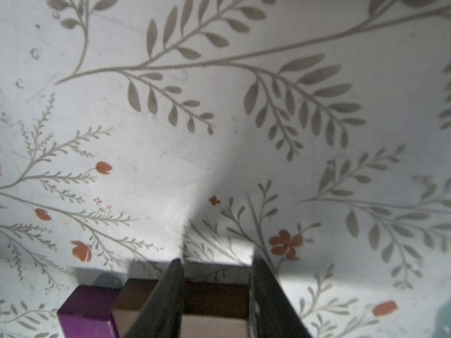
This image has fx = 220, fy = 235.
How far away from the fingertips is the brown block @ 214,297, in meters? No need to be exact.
0.01
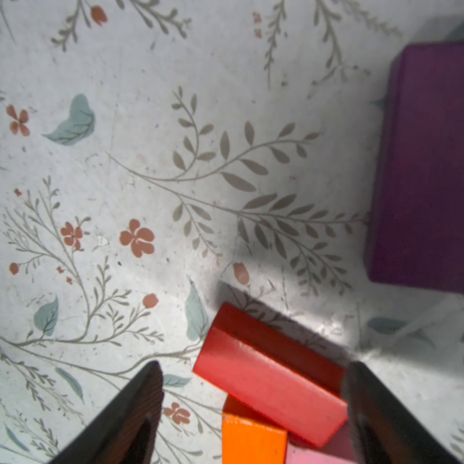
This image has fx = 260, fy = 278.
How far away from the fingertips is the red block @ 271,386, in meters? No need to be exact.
0.01
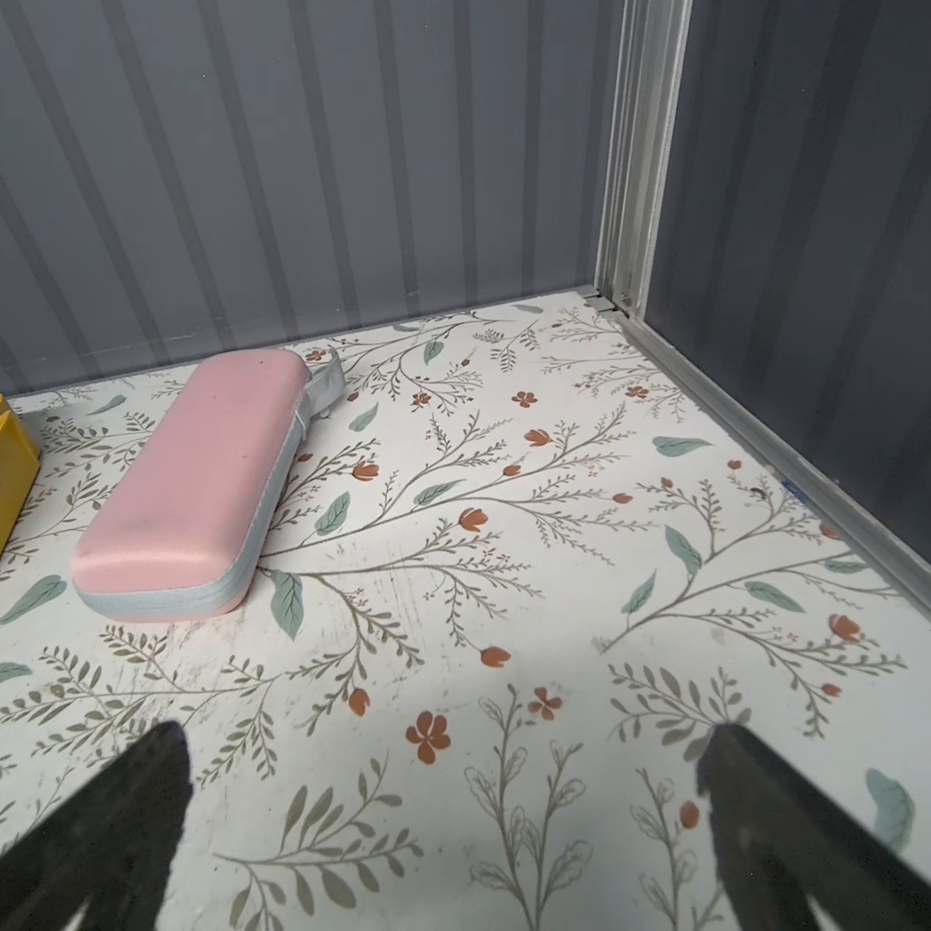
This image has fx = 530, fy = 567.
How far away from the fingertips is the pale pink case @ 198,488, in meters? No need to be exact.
0.20
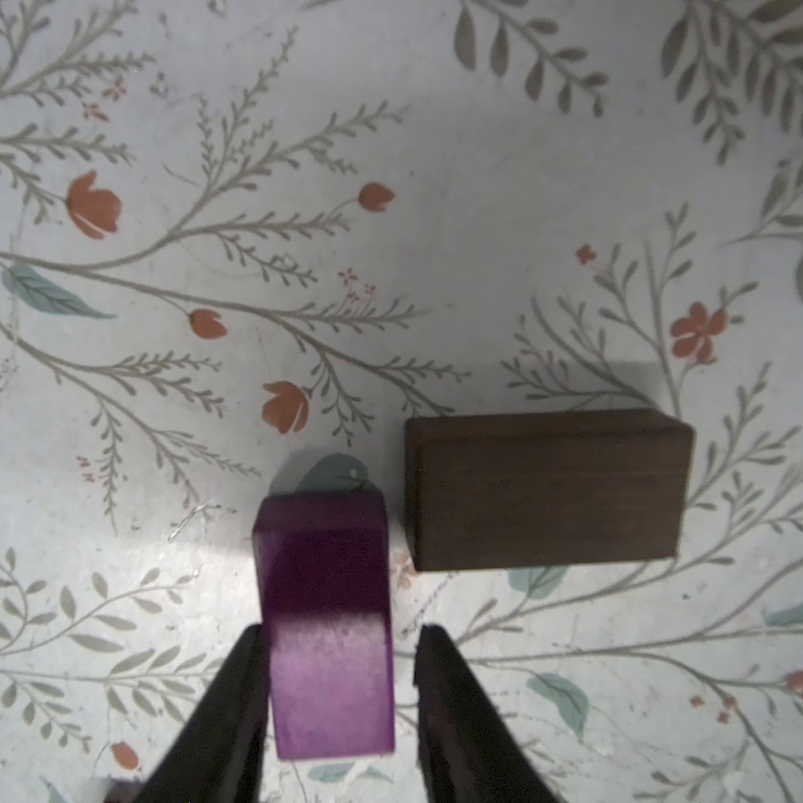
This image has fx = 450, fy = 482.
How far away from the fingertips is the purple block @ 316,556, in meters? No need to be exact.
0.02
